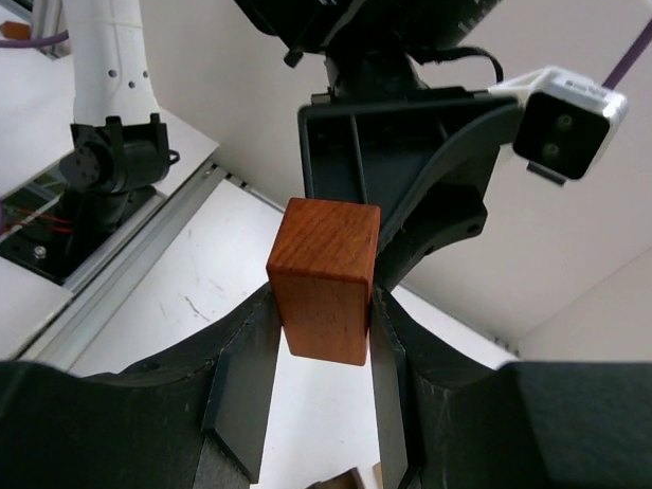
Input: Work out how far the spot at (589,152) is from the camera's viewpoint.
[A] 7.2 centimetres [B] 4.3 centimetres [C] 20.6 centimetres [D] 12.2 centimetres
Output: [C]
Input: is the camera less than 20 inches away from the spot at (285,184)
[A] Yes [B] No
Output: [B]
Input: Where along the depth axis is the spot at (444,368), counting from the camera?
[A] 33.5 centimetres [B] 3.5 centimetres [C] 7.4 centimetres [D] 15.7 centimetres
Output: [C]
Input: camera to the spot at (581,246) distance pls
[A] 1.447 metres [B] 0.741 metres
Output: [B]
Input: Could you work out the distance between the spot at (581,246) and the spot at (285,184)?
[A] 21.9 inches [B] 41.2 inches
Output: [A]
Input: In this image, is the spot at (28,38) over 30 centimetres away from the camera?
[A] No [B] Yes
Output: [B]
